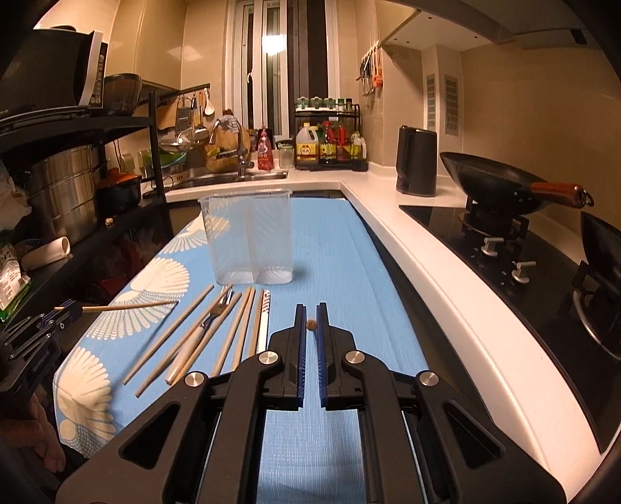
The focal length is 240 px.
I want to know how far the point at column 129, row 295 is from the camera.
About 0.359 m.

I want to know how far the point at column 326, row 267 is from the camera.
About 0.456 m.

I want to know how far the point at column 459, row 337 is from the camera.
About 0.231 m.

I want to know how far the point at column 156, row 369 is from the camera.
About 0.227 m.

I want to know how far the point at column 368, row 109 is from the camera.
About 1.132 m.

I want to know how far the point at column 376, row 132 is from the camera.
About 1.072 m.

